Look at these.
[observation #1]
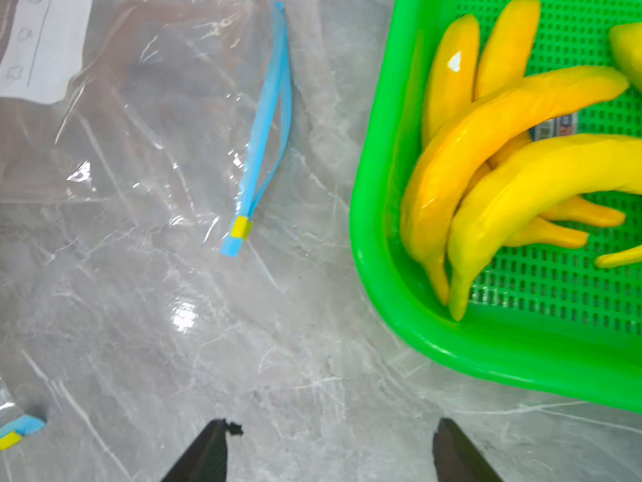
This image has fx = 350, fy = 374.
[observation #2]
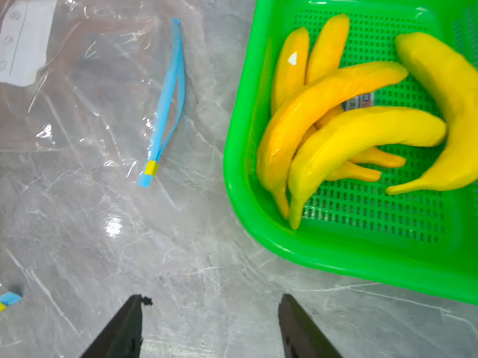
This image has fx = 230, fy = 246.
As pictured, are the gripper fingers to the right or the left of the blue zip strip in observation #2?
right
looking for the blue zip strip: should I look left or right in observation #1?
left
